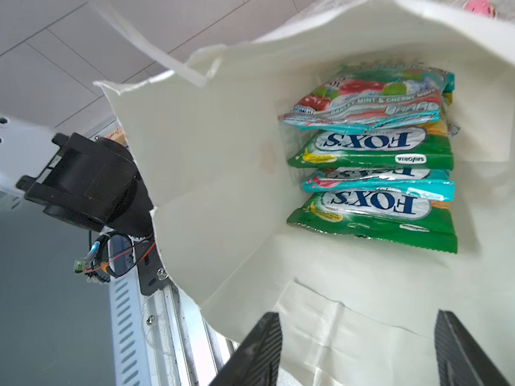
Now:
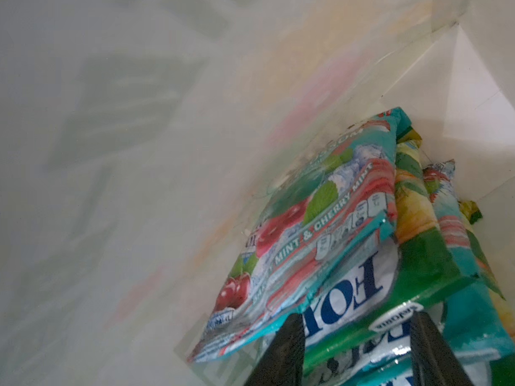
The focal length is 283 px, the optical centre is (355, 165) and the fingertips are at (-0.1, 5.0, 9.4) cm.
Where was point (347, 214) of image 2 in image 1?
[412, 103]
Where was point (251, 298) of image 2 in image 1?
[329, 111]
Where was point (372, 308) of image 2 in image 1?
[400, 150]
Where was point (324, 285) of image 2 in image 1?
[386, 125]
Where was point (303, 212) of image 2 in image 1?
[381, 89]
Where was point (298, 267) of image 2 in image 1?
[372, 111]
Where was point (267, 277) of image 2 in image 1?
[348, 105]
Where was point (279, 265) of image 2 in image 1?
[359, 104]
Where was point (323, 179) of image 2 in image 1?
[398, 80]
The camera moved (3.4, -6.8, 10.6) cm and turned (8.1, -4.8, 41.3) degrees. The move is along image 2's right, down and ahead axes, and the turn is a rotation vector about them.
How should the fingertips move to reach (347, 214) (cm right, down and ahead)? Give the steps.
Match in image 1: (412, 103)
Lens distortion: small
Corrected for the turn = (412, 103) rotated by (-8.1, 4.8, -41.3) degrees = (392, 110)
Shift in y = 110 - 214 = -104 px
Pixels from centre = 110 - 165 = -55 px
Depth = (focal length * move down - pixels from centre * move ahead) / shift = (283 * (-6.8) - (-55) * 10.6) / (-104) = (-1924.4 - (-583)) / (-104) = -1341.4 / (-104) = 12.9 cm
Right of the camera = (x - centre x) * depth / focal length = (347 - 355) * 12.9 / 283 = -0.4 cm
Down from the camera = (y - centre y) * depth / focal length = (214 - 165) * 12.9 / 283 = 2.2 cm
From the fingertips = (right, down, depth) - fingertips = (-0.4, 2.2, 12.9) - (-0.1, 5.0, 9.4) = (-0.3, -2.8, 3.5) cm
Would closing now pinch that exact spot? no
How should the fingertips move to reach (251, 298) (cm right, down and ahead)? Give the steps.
Match in image 1: (329, 111)
Lens distortion: small, but non-square pixels can throw off triangulation
Depth ~ 14.9 cm
Right of the camera ~ -5.5 cm
Down from the camera ~ 6.5 cm
From the fingertips = (right, down, depth) - fingertips = (-5.5, 6.5, 14.9) - (-0.1, 5.0, 9.4) = (-5.4, 1.5, 5.5) cm
Would closing now pinch that exact spot? no
